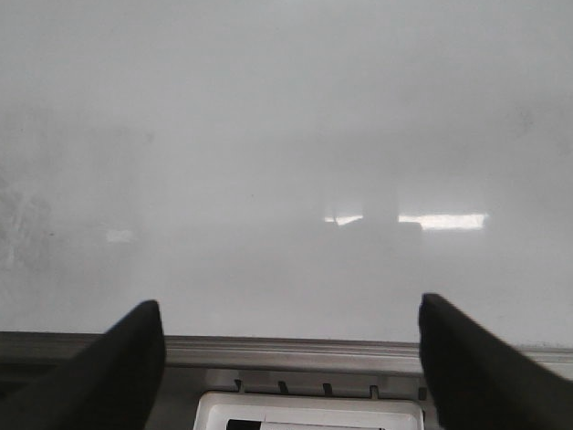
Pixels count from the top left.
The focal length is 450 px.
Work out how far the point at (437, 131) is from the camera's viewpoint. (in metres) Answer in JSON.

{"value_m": 0.26}

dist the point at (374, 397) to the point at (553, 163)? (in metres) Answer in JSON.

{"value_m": 0.24}

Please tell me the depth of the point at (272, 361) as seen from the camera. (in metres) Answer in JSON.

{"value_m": 0.28}

